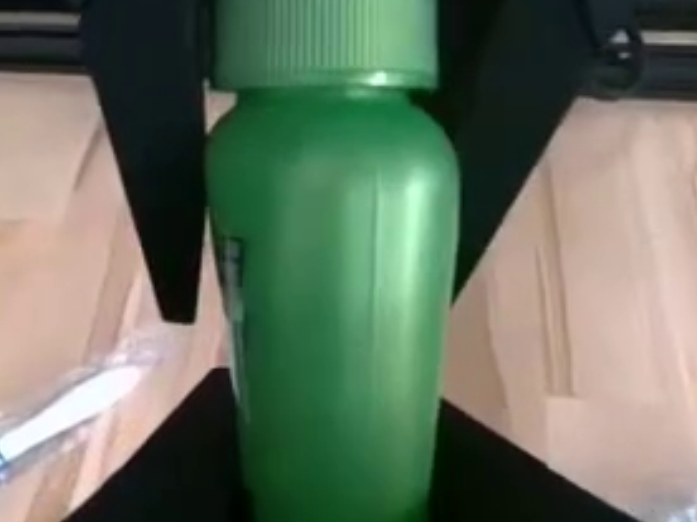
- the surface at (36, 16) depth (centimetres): 45.2
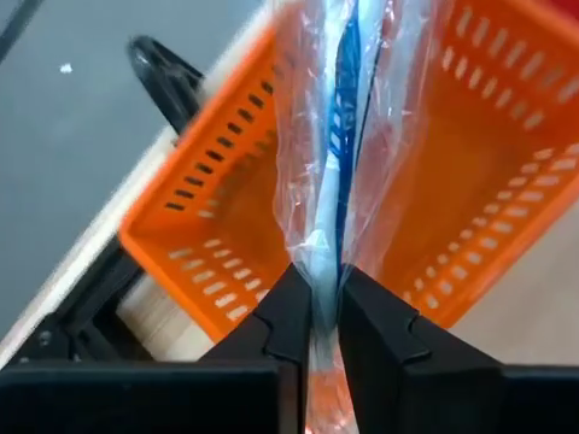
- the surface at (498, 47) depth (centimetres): 13.2
